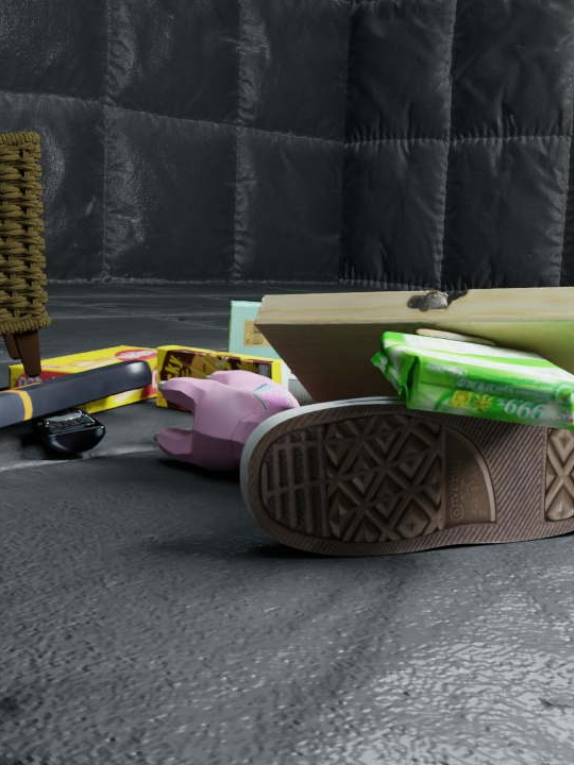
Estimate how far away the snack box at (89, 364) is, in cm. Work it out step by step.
Edges: (10, 385), (156, 359)
Physical size across the view ≈ 15.5 cm
Size in the image = sqrt((156 - 10)^2 + (385 - 359)^2) = 148 px
Focal length ≈ 980 px
Distance = focal length * physical size / size in the image = 980 * 15.5 / 148 = 102.6 cm
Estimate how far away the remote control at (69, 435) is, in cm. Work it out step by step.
Edges: (38, 442), (104, 425)
Physical size across the view ≈ 5.6 cm
Size in the image = sqrt((104 - 38)^2 + (442 - 425)^2) = 68 px
Distance = focal length * physical size / size in the image = 980 * 5.6 / 68 = 80.7 cm
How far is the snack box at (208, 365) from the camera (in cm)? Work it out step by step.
Edges: (156, 376), (283, 376)
Physical size across the view ≈ 12.5 cm
Size in the image = 283 - 156 = 127 px
Distance = focal length * physical size / size in the image = 980 * 12.5 / 127 = 96.5 cm
